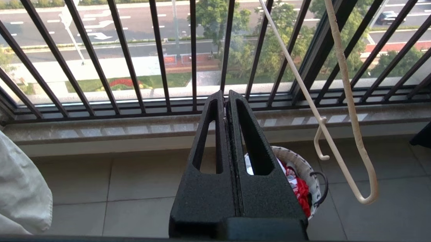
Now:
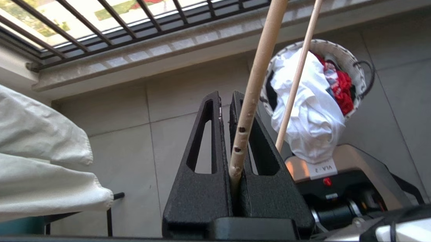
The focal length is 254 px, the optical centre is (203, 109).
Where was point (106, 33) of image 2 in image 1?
[92, 104]
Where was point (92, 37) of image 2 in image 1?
[77, 104]
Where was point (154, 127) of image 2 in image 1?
[110, 208]
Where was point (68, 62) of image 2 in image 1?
[42, 123]
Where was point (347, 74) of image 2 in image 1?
[305, 182]
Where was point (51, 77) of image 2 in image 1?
[16, 133]
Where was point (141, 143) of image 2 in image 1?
[91, 224]
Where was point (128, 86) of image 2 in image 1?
[94, 158]
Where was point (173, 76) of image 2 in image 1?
[142, 157]
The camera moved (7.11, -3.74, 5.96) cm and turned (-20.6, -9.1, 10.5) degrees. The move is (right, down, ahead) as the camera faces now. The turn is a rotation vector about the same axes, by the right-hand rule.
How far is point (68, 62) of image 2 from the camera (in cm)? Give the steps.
Match in image 1: (42, 123)
Lens distortion: small
Without the rotation = (42, 123) rotated by (20.6, 9.1, -10.5) degrees = (87, 57)
Parallax in x = 87 - 68 = 19 px
Pixels from centre = 87 - 203 = -116 px
Depth = (focal length * move right - pixels from centre * move ahead) / parallax = (254 * 7.11 - (-116) * 5.96) / 19 = (1805.94 - (-691.36)) / 19 = 2497.3 / 19 = 131.4 cm
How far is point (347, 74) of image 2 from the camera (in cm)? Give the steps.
Match in image 1: (305, 182)
Lens distortion: small
Without the rotation = (305, 182) rotated by (20.6, 9.1, -10.5) degrees = (356, 66)
Parallax in x = 356 - 347 = 9 px, too small to triangulate
Depth ≈ 100.3 cm
